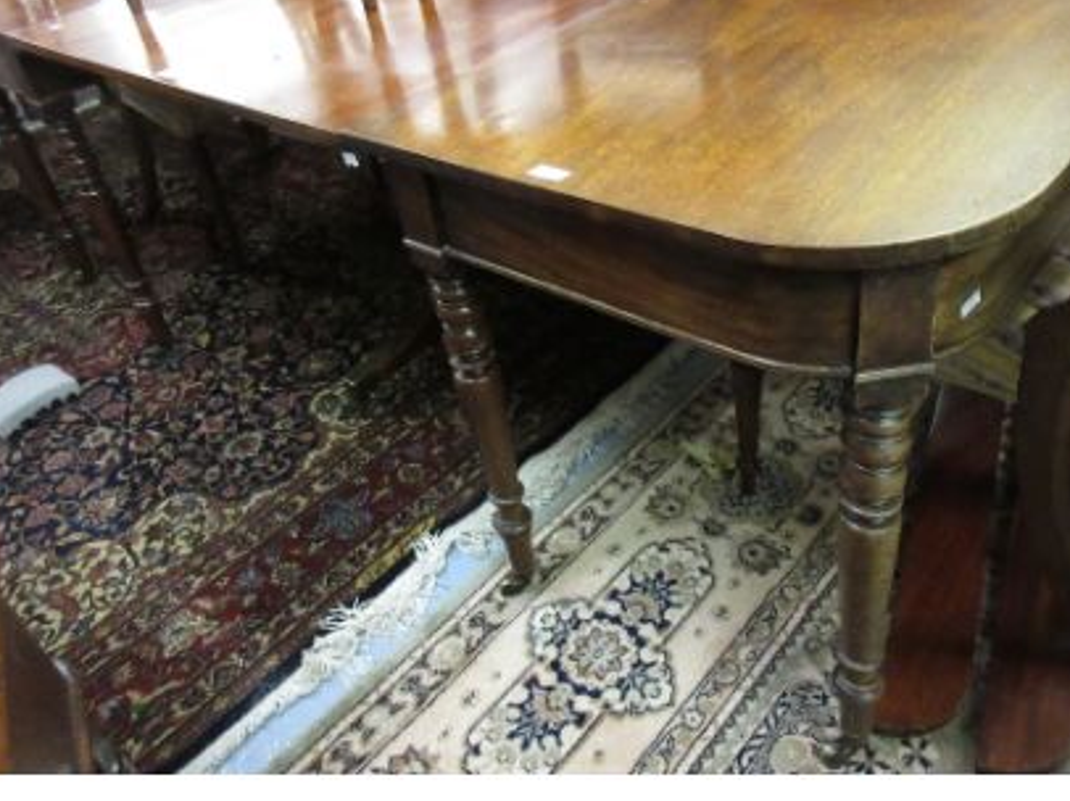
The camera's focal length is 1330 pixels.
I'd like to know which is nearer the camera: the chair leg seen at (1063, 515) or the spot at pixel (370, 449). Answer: The chair leg seen at (1063, 515).
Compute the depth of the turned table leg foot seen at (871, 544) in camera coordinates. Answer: 1.63 m.
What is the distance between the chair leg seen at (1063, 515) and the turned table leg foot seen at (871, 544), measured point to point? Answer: 0.41 m.
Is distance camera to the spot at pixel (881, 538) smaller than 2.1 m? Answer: Yep.
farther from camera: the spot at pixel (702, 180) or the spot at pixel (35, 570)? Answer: The spot at pixel (35, 570).
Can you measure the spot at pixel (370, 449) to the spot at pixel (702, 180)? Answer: 1.35 m.
